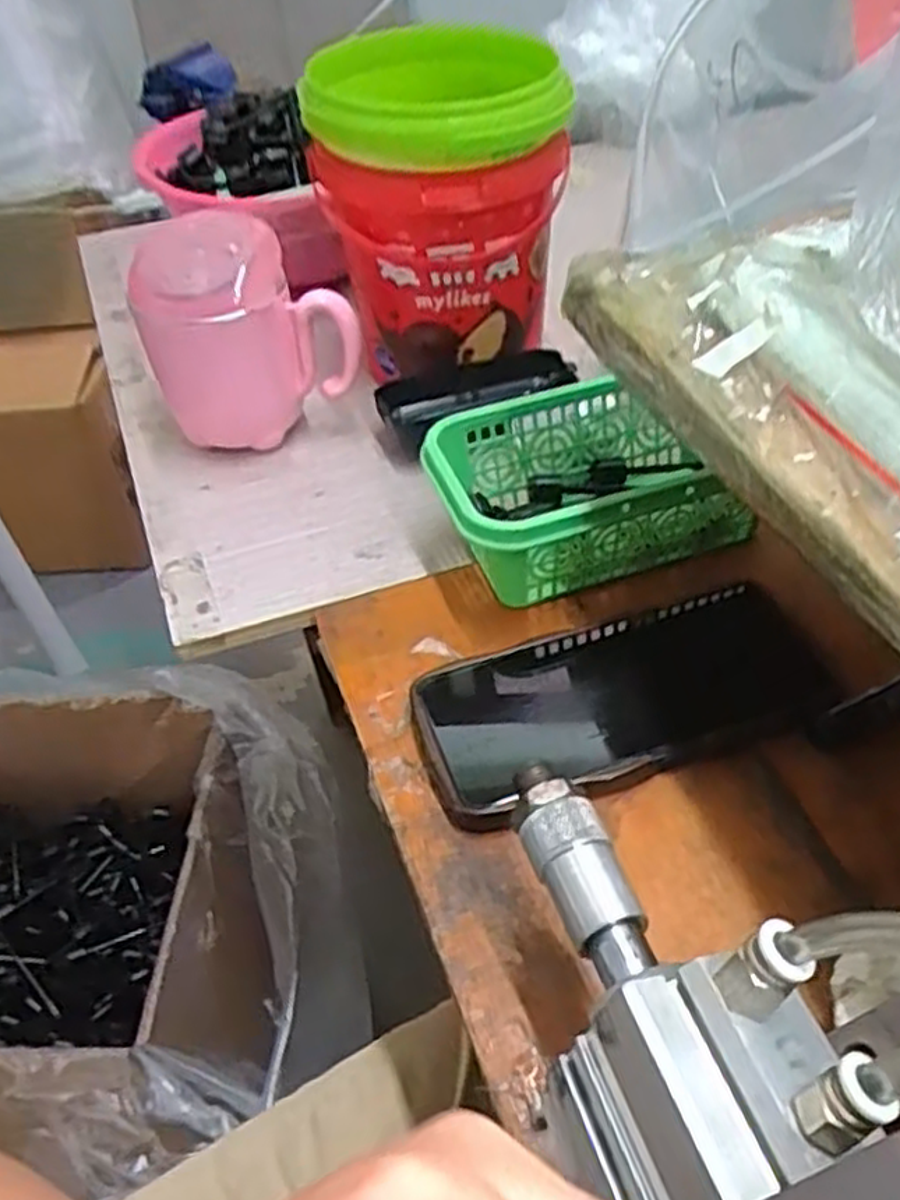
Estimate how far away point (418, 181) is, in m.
0.455
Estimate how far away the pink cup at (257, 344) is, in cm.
49.5
